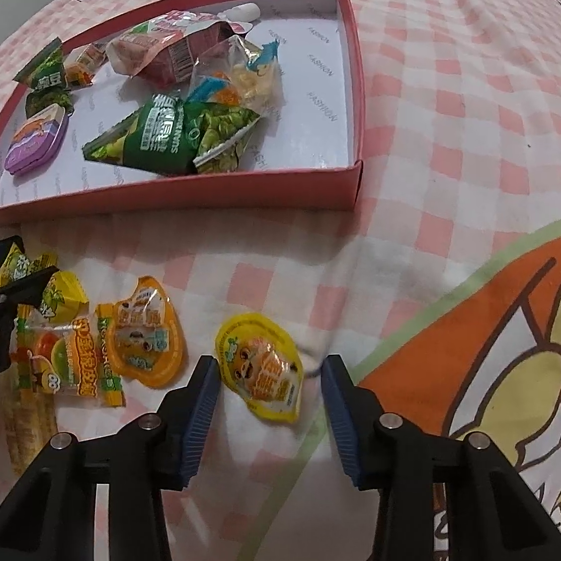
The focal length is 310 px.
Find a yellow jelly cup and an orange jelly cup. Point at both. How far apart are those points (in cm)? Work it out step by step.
Yellow jelly cup: pixel (266, 369), depth ~ 10.7 cm
Orange jelly cup: pixel (147, 332), depth ~ 11.7 cm
Difference across the image ~ 5.0 cm
Depth difference = 11.7 - 10.7 = 1.0 cm
Straight-line distance = sqrt(difference across the image**2 + depth difference**2) = sqrt(5.0**2 + 1.0**2) = 5.1 cm
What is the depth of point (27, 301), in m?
0.124
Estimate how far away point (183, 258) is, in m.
0.127
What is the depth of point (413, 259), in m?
0.105
